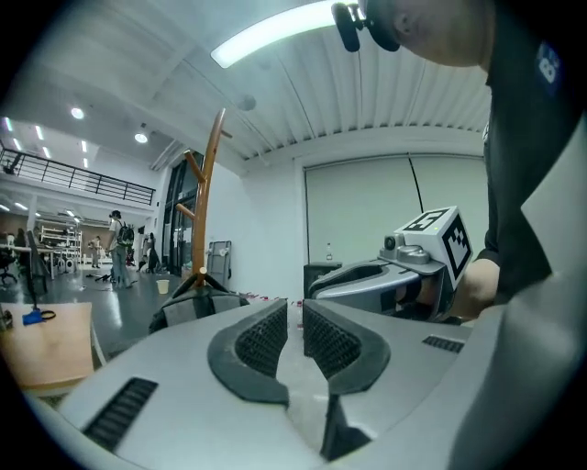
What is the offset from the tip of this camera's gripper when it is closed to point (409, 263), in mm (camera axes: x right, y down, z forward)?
(111, -22, 8)

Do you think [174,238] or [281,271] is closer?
[281,271]

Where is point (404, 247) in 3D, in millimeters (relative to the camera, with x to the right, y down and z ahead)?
(129, 16, 136)

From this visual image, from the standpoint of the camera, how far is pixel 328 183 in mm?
2174

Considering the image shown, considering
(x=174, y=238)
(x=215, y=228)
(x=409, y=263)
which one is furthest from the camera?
(x=174, y=238)

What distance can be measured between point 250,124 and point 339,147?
137.6cm

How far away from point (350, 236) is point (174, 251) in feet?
16.65

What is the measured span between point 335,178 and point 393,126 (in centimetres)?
134.4

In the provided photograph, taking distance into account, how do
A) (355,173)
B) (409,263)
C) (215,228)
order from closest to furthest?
1. (409,263)
2. (355,173)
3. (215,228)

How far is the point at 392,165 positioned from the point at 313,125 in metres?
1.42

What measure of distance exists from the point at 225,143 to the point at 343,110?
1879 millimetres

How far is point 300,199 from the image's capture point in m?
2.15

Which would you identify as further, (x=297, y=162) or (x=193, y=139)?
(x=297, y=162)

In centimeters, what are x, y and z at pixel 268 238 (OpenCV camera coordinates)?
(-42.6, 7.0, 224.0)

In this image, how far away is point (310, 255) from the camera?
2.17 m

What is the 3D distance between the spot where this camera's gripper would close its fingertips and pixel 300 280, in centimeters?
201.0

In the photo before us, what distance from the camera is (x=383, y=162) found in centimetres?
190.2

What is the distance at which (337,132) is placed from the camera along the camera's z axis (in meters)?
1.91

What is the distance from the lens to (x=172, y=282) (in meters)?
2.91

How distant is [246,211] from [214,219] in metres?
0.87

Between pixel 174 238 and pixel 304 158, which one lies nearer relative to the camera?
pixel 304 158

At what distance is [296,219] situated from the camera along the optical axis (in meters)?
2.13

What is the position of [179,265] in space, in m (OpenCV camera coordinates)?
(-3.602, 1.000, 3.552)

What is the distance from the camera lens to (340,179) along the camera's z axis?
211.3cm

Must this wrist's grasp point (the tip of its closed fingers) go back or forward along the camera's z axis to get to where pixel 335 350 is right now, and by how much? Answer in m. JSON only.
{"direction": "back", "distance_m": 0.043}

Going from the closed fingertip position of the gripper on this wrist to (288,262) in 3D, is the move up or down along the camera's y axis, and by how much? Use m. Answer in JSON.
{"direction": "down", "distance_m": 0.395}

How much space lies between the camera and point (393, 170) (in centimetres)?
184.5
